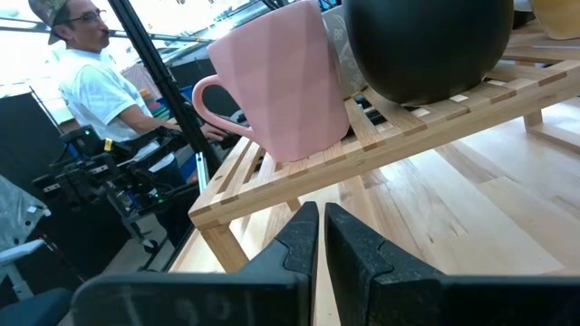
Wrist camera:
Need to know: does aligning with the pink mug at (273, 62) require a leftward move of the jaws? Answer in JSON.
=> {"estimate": true}
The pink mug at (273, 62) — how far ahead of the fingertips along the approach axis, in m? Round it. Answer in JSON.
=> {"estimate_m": 0.12}
